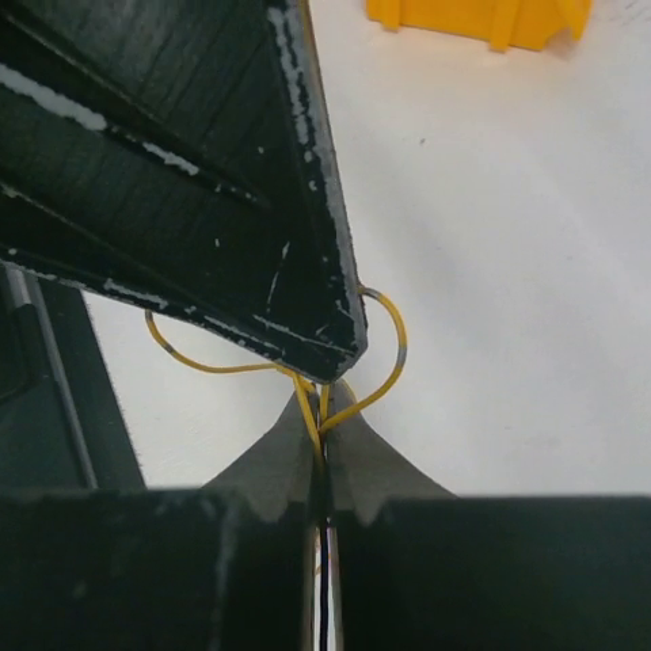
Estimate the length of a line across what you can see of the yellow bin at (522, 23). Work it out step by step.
Actual span ≈ 14.9 cm
Opposite edges: (384, 25), (585, 25)
Apparent span = 585 - 384 = 201 px
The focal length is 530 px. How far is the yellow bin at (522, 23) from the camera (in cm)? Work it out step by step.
Distance from the camera = focal length · actual span / apparent span = 530 · 14.9 / 201 = 39.3 cm
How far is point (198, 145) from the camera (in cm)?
7.1
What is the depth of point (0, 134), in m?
0.063
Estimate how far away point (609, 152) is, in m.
0.370
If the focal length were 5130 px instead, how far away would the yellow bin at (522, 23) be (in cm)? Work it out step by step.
Distance from the camera = focal length · actual span / apparent span = 5130 · 14.9 / 201 = 380.3 cm
